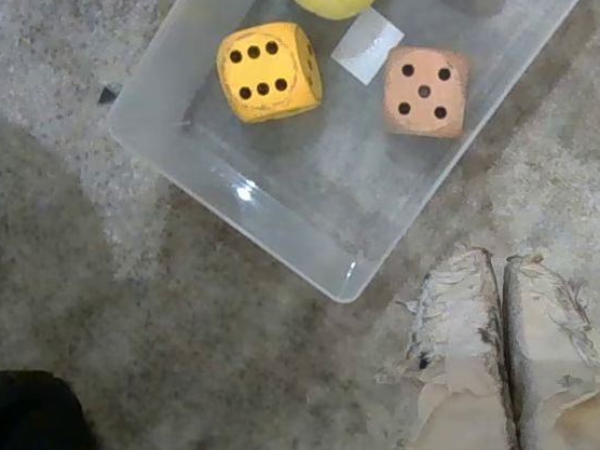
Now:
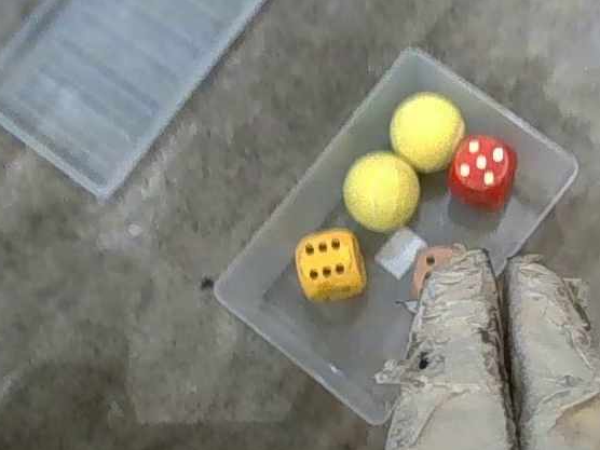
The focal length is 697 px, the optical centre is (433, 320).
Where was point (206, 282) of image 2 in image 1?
[106, 93]
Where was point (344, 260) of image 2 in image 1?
[286, 72]
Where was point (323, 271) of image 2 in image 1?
[258, 88]
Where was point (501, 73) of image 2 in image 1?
out of view
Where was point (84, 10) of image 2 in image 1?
out of view
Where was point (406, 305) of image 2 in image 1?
[378, 124]
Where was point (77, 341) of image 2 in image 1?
out of view
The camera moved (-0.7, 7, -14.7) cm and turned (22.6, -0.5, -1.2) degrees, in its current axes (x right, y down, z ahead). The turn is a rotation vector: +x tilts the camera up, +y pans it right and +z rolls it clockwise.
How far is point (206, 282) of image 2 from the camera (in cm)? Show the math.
In image 1: (106, 93)
Lens distortion: small
Without the rotation = (106, 93) rotated by (-22.6, 0.5, 1.2) degrees = (131, 370)
Shift in y = 370 - 282 = 88 px
Pixels from centre = 370 - 320 = 50 px
Depth = (focal length × move down - pixels from centre × move ahead) / shift = (697 × 7 - 50 × (-14.7)) / 88 = (4879 - (-735)) / 88 = 5614 / 88 = 63.8 cm
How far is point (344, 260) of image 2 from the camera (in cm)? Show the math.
In image 1: (286, 72)
Lens distortion: small
Without the rotation = (286, 72) rotated by (-22.6, 0.5, 1.2) degrees = (303, 354)
Shift in y = 354 - 260 = 94 px
Pixels from centre = 354 - 320 = 34 px
Depth = (focal length × move down - pixels from centre × move ahead) / shift = (697 × 7 - 34 × (-14.7)) / 94 = (4879 - (-499.8)) / 94 = 5378.8 / 94 = 57.2 cm
